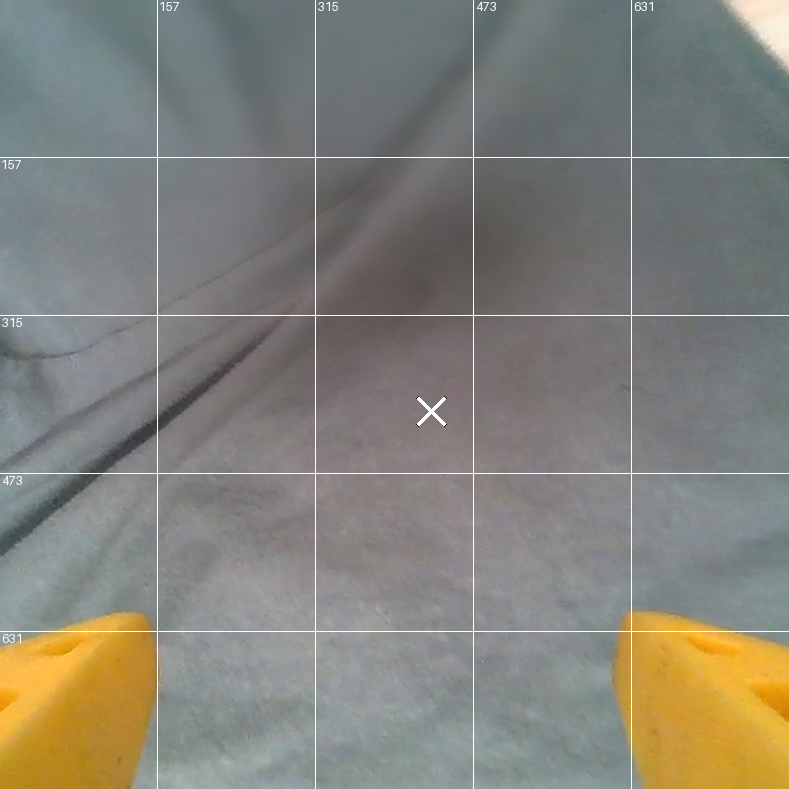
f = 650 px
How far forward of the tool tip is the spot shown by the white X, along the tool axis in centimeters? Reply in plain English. That'd be 8.4cm.
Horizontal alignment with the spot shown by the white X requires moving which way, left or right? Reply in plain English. Right, no doubt.
